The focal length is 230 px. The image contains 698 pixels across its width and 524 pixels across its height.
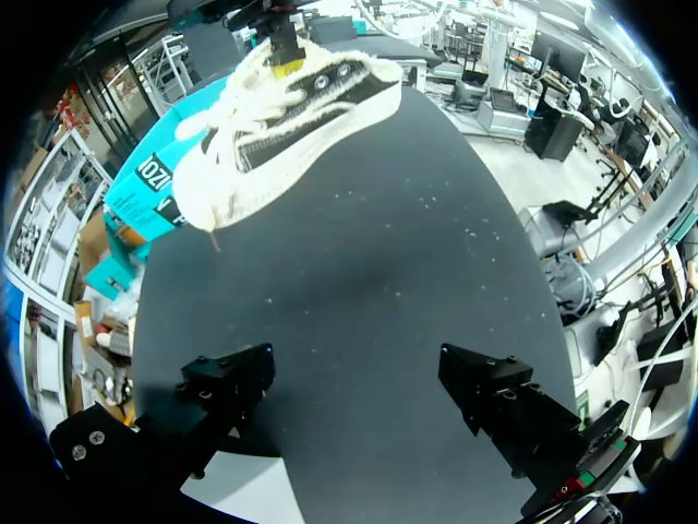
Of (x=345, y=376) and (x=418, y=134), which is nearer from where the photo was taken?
(x=345, y=376)

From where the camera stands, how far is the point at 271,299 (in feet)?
0.879

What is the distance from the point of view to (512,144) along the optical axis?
147.7 centimetres

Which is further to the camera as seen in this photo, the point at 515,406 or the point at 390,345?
the point at 390,345

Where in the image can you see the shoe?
[285,121]

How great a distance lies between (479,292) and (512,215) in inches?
5.92

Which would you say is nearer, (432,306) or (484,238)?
(432,306)

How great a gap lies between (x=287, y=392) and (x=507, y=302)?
0.277 m

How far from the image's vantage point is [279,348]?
0.241m

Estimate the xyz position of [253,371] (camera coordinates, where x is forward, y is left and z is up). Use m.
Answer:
(0.083, 0.043, -0.043)

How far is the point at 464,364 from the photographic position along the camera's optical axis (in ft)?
0.255

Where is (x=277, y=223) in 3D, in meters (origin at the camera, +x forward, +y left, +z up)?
(0.318, 0.113, 0.065)

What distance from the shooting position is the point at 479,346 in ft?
0.720

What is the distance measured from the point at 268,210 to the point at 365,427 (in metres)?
0.321

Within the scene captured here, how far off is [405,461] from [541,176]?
2074 millimetres

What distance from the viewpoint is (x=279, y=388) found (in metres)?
0.222

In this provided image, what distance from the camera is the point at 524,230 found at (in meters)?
0.277

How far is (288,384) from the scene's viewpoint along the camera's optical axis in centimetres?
22.3
